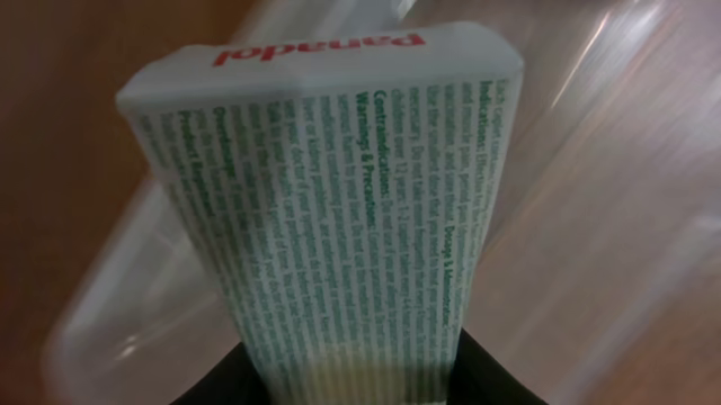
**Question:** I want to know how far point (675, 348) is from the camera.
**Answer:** approx. 19.4 cm

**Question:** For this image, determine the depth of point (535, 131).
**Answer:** approx. 19.0 cm

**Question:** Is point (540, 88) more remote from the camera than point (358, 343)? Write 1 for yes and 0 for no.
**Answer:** 1

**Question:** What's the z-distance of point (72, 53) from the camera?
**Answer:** approx. 20.6 cm

